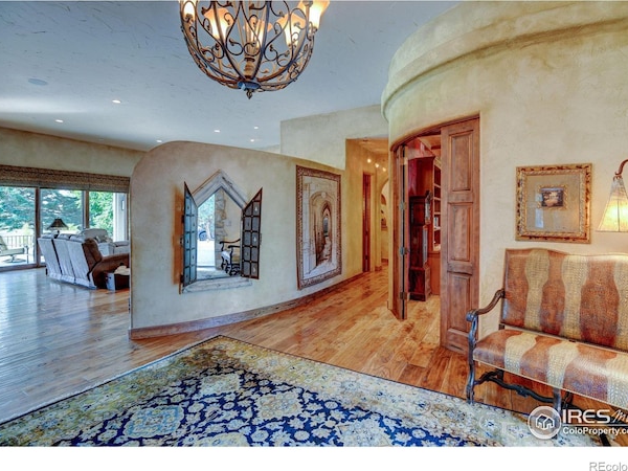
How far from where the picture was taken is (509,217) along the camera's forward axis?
2.71 meters

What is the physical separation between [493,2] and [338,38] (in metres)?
1.62

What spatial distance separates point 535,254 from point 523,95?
4.54ft

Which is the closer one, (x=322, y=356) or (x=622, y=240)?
(x=622, y=240)

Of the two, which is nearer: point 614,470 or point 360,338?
point 614,470

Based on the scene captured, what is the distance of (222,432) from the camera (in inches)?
77.1

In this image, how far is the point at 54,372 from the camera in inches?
112

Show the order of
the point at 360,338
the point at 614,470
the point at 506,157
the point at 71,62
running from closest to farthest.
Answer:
the point at 614,470, the point at 506,157, the point at 360,338, the point at 71,62

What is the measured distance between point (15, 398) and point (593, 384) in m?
4.01

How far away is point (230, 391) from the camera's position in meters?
2.43

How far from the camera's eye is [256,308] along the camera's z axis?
4.45 meters

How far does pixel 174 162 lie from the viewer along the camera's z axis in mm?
3748

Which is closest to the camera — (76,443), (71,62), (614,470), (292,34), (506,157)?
(614,470)

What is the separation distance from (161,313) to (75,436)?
6.11 feet

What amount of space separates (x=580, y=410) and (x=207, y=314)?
3.79 metres

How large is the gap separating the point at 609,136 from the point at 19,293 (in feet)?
28.1

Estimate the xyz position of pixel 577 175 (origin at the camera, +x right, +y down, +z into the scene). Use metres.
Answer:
(2.12, -0.48, 2.40)

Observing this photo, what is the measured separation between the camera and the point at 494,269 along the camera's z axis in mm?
2805

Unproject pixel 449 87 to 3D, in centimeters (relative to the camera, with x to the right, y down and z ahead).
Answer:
(138, -151, 308)

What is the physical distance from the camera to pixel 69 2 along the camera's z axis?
3049 millimetres

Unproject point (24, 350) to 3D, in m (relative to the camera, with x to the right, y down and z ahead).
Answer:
(-3.05, 1.21, 3.30)

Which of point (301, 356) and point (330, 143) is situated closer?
point (301, 356)

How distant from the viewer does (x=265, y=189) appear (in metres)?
4.50
